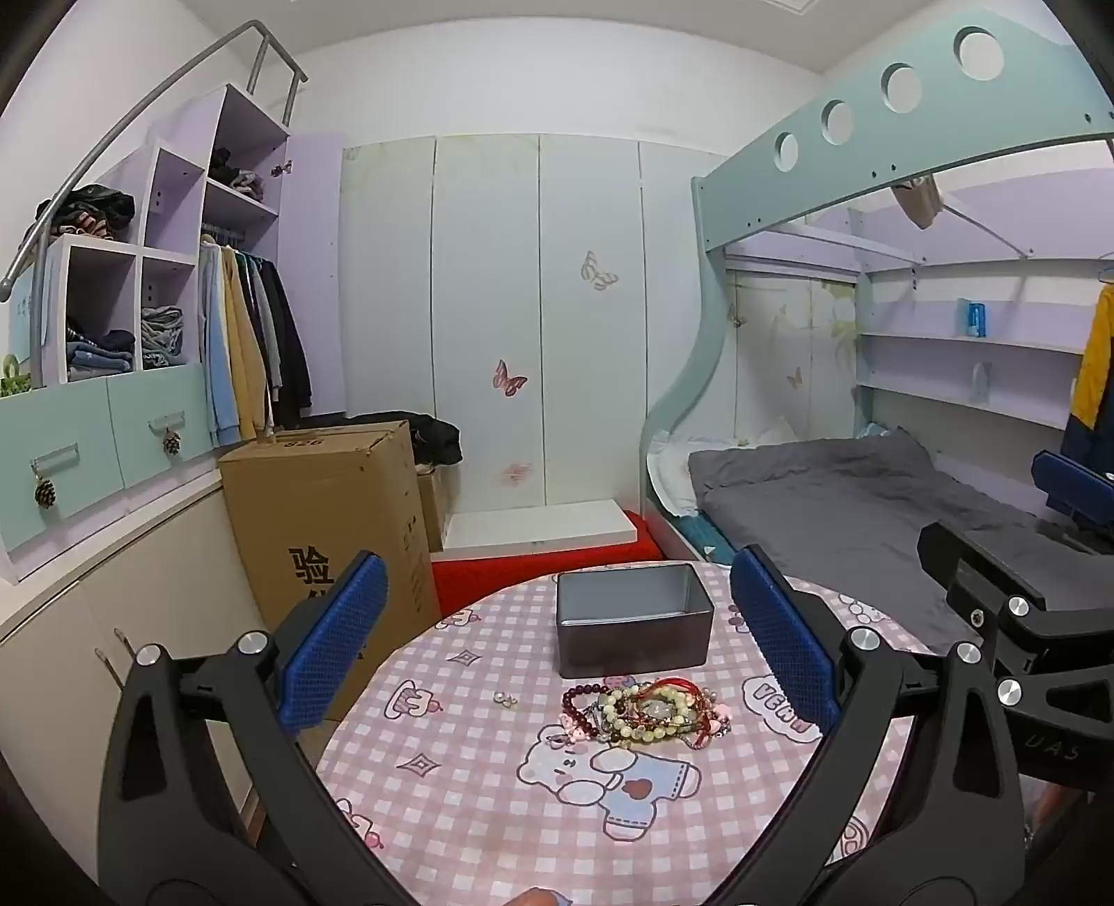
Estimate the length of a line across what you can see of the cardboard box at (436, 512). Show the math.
Actual size ≈ 27.4 cm
Edges: (436, 466), (436, 552)
Size in pixels = 552 - 466 = 86 px
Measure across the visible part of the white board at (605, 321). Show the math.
Actual size ≈ 38.0 cm
Edges: (542, 322), (644, 321)
Size in pixels = sqrt((644 - 542)^2 + (322 - 321)^2) = 102 px
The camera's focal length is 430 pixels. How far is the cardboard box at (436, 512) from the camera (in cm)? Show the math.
Distance = focal length * actual size / size in pixels = 430 * 27.4 / 86 = 137.0 cm
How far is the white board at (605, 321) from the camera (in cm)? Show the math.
Distance = focal length * actual size / size in pixels = 430 * 38.0 / 102 = 160.2 cm
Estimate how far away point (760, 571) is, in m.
0.091
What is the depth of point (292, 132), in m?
1.125
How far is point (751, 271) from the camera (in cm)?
155.3
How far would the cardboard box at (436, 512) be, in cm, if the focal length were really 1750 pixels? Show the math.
Distance = focal length * actual size / size in pixels = 1750 * 27.4 / 86 = 557.6 cm
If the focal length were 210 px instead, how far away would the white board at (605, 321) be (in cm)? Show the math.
Distance = focal length * actual size / size in pixels = 210 * 38.0 / 102 = 78.2 cm
